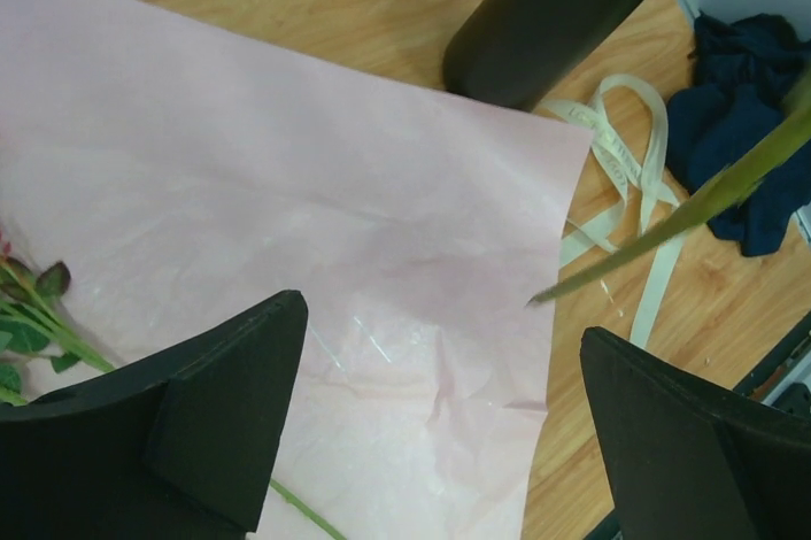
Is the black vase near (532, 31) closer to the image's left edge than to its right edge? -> no
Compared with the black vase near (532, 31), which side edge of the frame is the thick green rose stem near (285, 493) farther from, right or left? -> right
